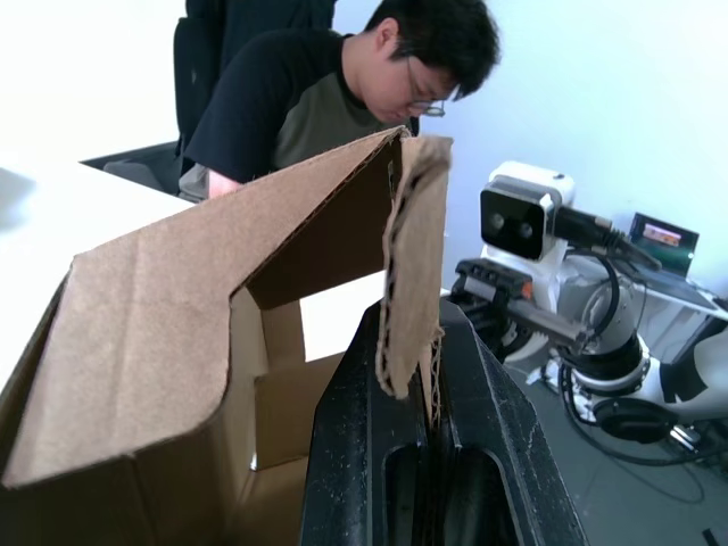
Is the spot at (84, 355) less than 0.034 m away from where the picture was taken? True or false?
False
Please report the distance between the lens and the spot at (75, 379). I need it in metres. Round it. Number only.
0.06
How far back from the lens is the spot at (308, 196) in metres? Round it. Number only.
0.07
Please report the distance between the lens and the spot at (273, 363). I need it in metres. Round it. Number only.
0.16
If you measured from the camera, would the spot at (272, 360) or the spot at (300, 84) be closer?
spot at (272, 360)
